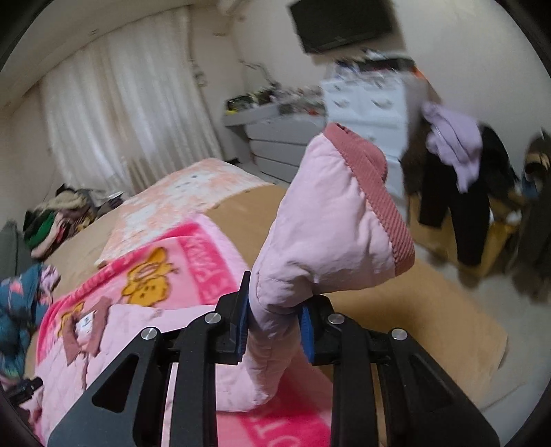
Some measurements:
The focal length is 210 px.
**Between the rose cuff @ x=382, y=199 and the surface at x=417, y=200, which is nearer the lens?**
That's the rose cuff @ x=382, y=199.

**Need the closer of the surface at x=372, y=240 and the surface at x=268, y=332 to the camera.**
That's the surface at x=372, y=240.

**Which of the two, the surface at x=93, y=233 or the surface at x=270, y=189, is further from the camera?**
The surface at x=93, y=233 is more distant.

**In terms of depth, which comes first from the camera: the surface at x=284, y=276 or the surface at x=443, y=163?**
The surface at x=284, y=276 is the nearer one.

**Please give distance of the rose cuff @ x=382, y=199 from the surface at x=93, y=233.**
Just about 1611mm.

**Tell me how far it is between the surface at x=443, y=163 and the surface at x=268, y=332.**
approx 851mm

